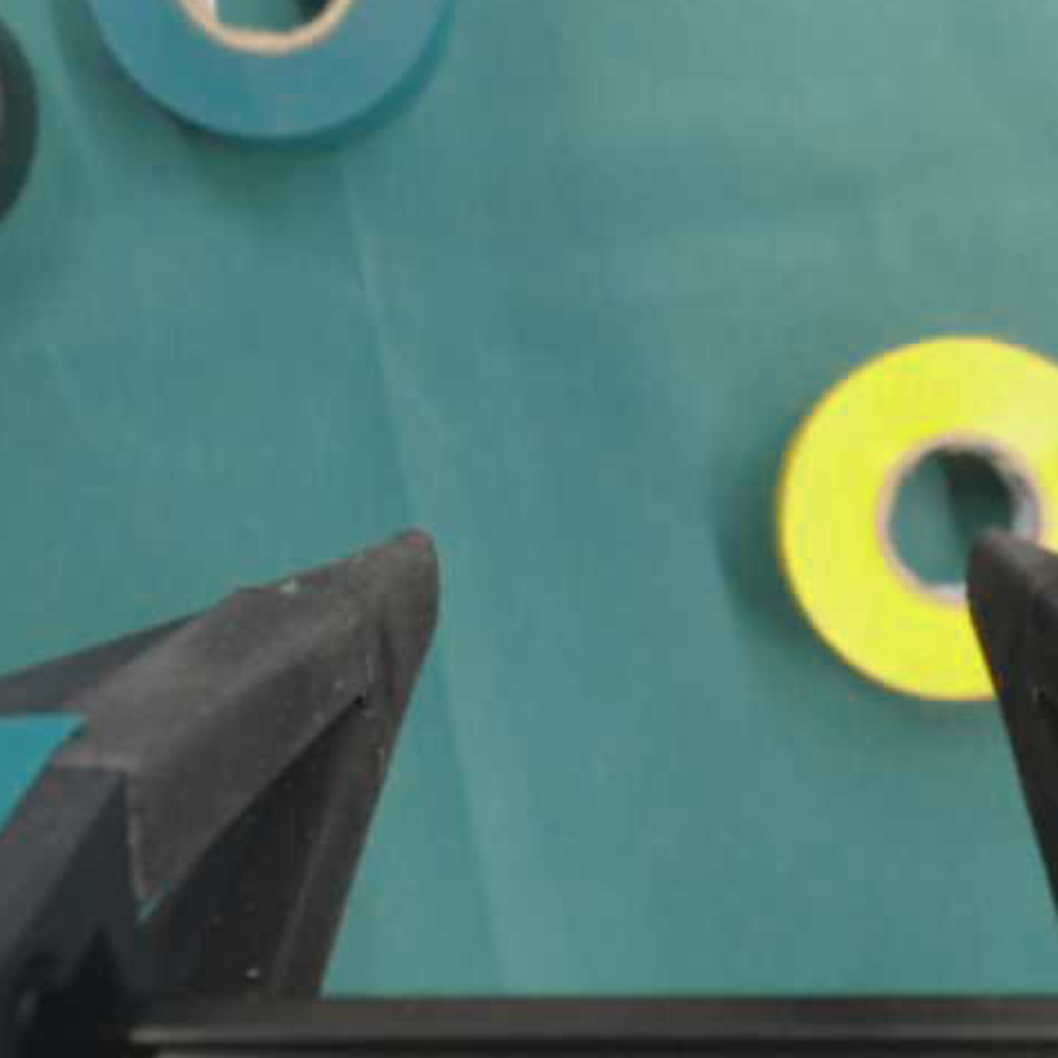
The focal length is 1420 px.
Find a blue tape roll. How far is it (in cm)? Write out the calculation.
Position in the image: (356, 63)
Opposite edges: (121, 63), (434, 63)
Size in pixels = 434 - 121 = 313 px
Actual size ~ 6.3 cm
Depth = focal length * actual size / size in pixels = 1420 * 6.3 / 313 = 28.6 cm
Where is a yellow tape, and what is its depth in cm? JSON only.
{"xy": [960, 393], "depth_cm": 29.9}
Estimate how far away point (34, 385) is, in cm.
30.6
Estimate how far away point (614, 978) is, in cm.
31.7
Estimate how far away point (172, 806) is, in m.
0.100
